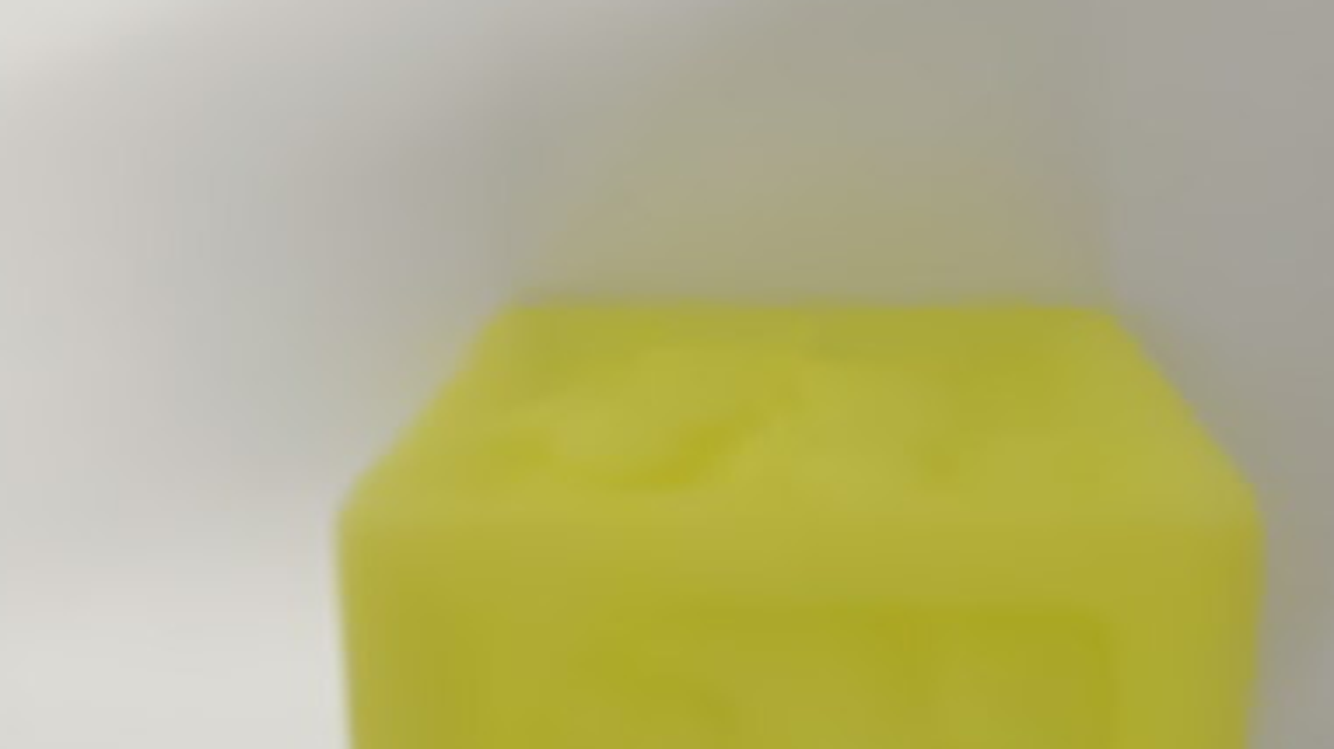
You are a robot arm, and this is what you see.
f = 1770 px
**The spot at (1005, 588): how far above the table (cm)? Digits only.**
5.6

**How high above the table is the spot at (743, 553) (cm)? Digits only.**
5.6

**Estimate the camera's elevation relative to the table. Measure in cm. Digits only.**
15.3

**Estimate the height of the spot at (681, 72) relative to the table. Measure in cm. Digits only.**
0.0

